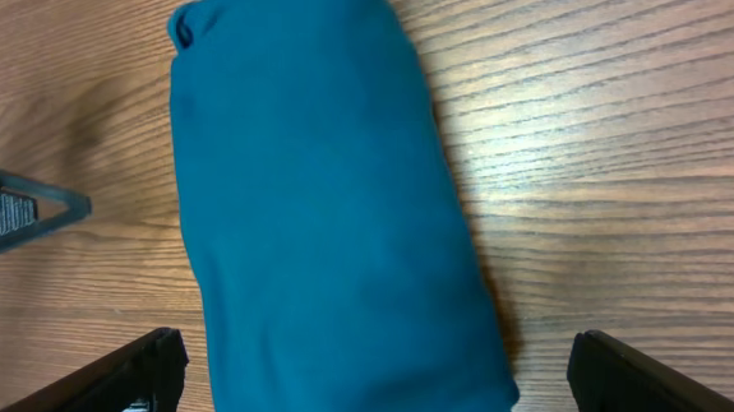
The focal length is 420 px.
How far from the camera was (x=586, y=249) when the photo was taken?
0.717 ft

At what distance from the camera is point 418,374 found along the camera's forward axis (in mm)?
197

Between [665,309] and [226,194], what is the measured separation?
0.795 ft

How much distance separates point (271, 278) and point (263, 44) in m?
0.13

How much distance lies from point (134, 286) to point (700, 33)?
1.353 feet

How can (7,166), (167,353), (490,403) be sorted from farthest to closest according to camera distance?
(7,166)
(490,403)
(167,353)

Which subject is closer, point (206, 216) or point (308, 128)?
point (308, 128)

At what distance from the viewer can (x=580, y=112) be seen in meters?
0.22

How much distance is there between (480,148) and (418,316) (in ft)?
0.34

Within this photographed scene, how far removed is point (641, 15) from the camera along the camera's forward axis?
20.4 cm

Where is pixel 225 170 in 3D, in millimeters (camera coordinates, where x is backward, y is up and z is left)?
(-240, 21, 81)

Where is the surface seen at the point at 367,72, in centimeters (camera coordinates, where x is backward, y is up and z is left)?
(-21.1, 6.9, 0.0)

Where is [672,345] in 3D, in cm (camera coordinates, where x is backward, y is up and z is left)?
(-20.6, -7.1, -15.5)

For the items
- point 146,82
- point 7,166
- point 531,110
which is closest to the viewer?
point 531,110

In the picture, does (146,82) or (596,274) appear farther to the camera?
(146,82)

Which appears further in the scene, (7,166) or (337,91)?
(7,166)

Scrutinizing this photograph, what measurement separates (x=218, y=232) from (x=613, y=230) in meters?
0.22

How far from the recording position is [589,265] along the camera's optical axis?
218 mm

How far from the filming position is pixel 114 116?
34.4 cm

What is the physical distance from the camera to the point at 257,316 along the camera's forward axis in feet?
0.76

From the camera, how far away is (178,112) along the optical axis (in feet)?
0.85

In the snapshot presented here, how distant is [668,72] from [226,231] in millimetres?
248

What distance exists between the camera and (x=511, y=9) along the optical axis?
22.6 cm
